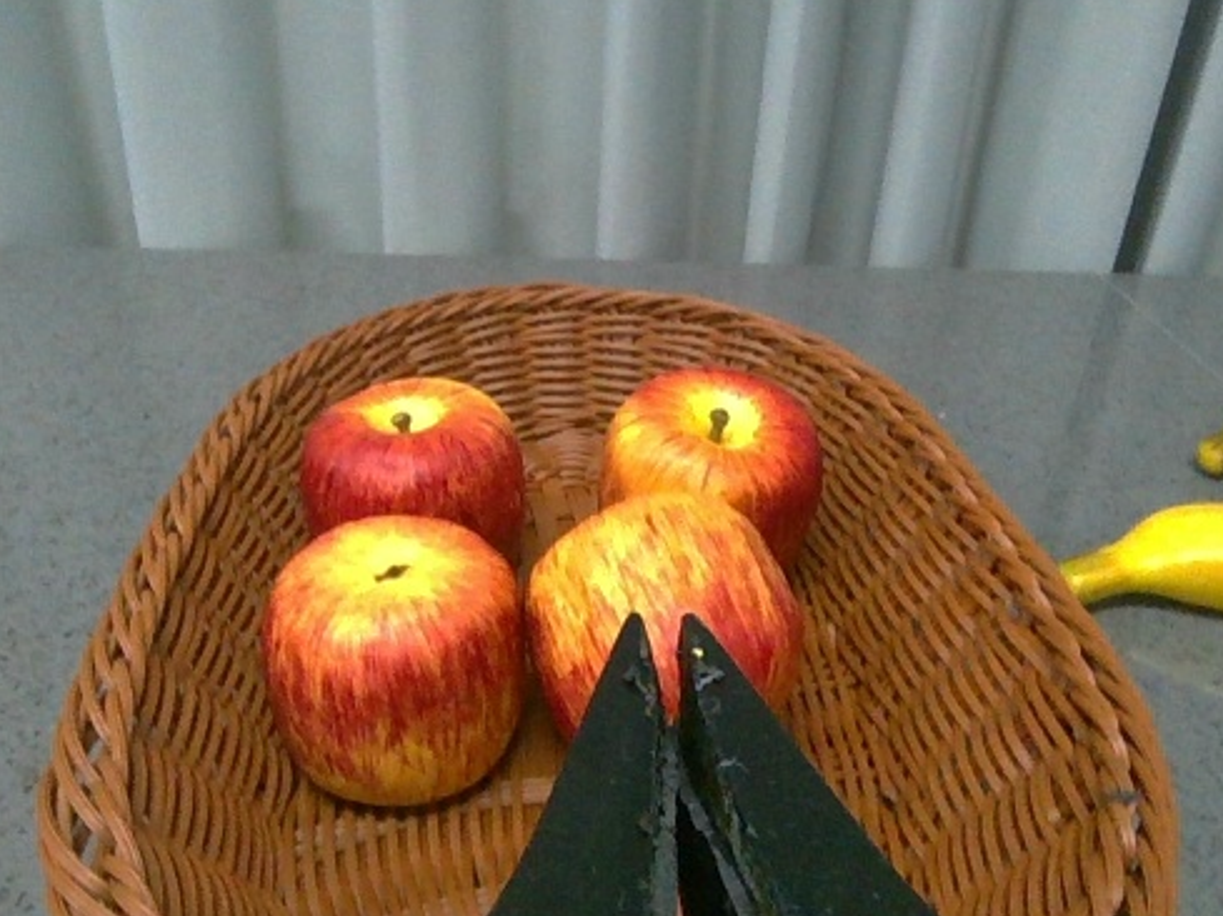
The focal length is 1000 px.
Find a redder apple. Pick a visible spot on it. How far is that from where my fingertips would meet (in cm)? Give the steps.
Where the fingertips would meet: pixel (639, 630), depth: about 10.2 cm
Redder apple: pixel (393, 624), depth: about 23.1 cm
Ahead = object depth - fingertip depth = 23.1 - 10.2 = 12.9 cm
Right of the fingertips: about -4.6 cm
Down from the fingertips: about 2.6 cm
Total distance = sqrt(ahead^2 + right^2 + down^2) = sqrt(12.9^2 + (-4.6)^2 + 2.6^2) = 13.9 cm
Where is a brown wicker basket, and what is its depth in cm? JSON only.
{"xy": [971, 717], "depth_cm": 25.5}
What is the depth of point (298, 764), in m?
0.253
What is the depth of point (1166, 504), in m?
0.412
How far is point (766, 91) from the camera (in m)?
0.611
